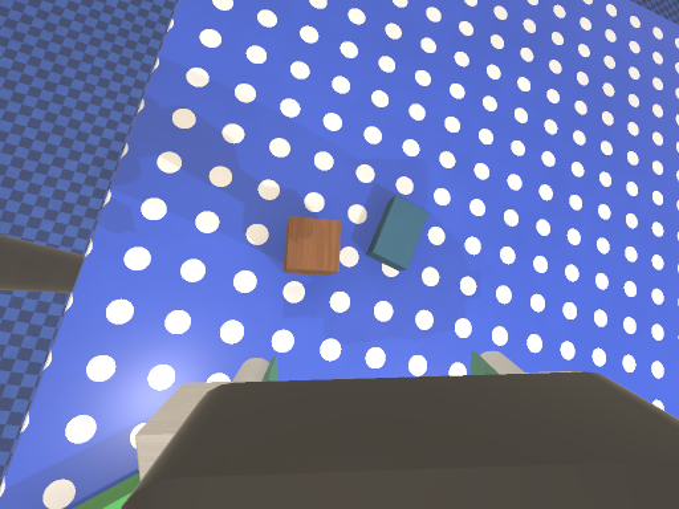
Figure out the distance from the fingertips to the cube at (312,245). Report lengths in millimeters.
95 mm
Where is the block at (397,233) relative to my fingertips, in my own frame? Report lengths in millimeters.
Right by 31 mm, then up by 50 mm, then forward by 113 mm
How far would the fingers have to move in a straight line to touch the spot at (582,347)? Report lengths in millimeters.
259 mm
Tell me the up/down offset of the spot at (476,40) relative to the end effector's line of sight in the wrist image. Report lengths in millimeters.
Up by 236 mm
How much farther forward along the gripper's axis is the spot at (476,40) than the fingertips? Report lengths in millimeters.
203 mm
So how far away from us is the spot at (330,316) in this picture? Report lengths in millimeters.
235 mm
